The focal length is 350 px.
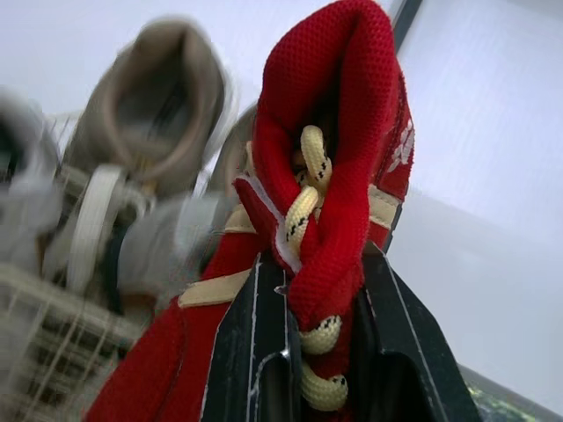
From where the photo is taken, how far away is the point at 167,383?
0.080m

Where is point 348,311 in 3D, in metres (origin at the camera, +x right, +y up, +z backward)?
(0.013, -0.019, -0.066)

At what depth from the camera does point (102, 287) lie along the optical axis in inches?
7.00

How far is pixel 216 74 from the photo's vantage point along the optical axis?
0.223 m

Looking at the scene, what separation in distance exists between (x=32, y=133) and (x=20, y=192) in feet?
0.118

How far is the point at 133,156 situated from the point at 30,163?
0.170 ft

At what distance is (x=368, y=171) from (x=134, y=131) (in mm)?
181

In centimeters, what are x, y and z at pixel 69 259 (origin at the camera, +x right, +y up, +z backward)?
(-11.0, -2.3, -18.0)

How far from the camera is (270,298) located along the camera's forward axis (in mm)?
64

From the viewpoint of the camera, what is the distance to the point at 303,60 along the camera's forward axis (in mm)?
73

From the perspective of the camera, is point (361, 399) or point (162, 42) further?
point (162, 42)

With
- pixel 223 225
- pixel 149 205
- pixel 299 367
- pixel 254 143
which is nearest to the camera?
pixel 299 367

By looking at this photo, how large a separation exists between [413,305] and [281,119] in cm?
5.0

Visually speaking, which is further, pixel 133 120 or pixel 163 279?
pixel 133 120

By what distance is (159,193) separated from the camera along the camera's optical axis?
20.9cm

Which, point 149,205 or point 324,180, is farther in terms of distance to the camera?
point 149,205

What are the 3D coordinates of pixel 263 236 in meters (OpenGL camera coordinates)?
(-0.004, -0.005, -0.087)

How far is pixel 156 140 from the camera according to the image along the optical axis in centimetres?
21.3

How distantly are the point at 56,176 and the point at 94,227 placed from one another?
40 millimetres

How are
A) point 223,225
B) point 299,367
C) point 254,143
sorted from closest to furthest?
point 299,367 < point 254,143 < point 223,225

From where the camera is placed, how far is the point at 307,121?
3.22 inches

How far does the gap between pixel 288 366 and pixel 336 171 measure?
4.1 centimetres

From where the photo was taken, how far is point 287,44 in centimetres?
7.5
